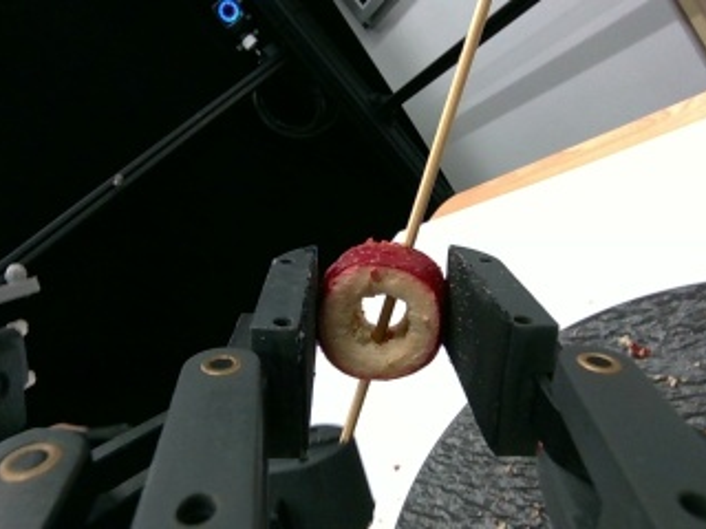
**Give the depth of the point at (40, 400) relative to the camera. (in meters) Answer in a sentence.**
From where the picture was taken, the point at (40, 400) is about 1.092 m away.

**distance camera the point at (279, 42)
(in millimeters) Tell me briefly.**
The point at (279, 42) sits 1486 mm from the camera.

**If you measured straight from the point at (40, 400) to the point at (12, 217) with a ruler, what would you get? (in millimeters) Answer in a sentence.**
The direct distance between the point at (40, 400) and the point at (12, 217) works out to 431 mm.

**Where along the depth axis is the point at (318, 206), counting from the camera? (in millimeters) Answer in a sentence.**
The point at (318, 206) lies at roughly 1544 mm from the camera.

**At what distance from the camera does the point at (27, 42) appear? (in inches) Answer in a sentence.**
The range from the camera to the point at (27, 42) is 45.4 in.

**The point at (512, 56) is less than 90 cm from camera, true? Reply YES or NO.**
NO

